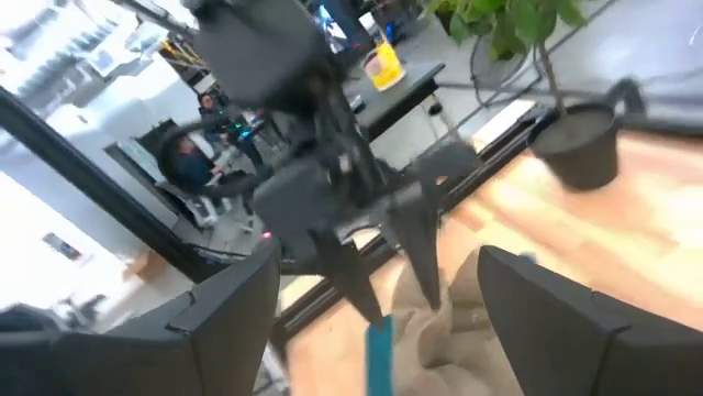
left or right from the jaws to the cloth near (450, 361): Right
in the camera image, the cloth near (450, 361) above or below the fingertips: Below
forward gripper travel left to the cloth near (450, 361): 17.7 cm
